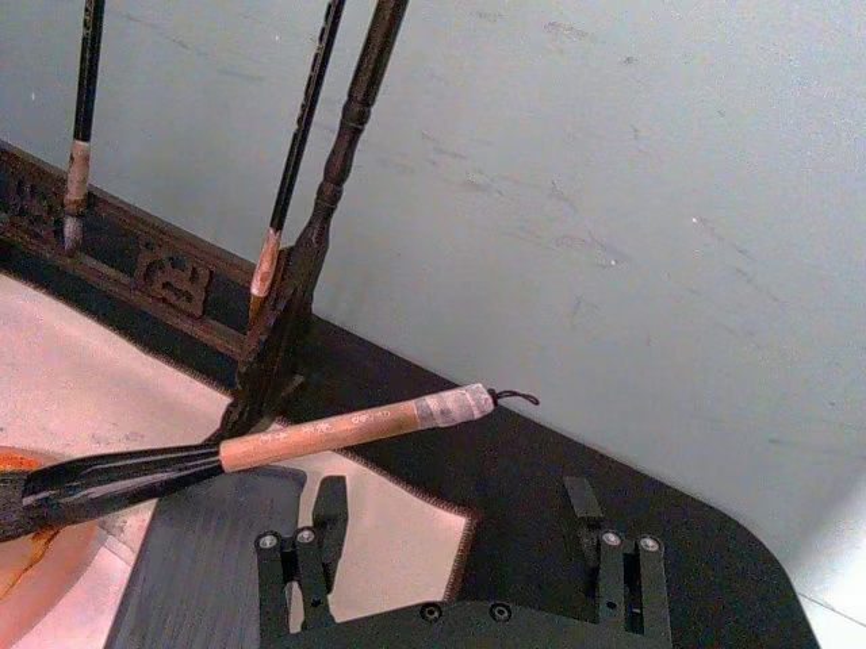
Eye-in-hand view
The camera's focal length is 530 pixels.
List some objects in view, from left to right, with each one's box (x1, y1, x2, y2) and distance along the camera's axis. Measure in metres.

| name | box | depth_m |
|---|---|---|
| beige felt mat | [0, 274, 474, 649] | 0.311 |
| large calligraphy brush | [0, 384, 537, 542] | 0.205 |
| orange ceramic bowl | [0, 446, 97, 649] | 0.212 |
| large calligraphy brush | [64, 0, 106, 253] | 0.291 |

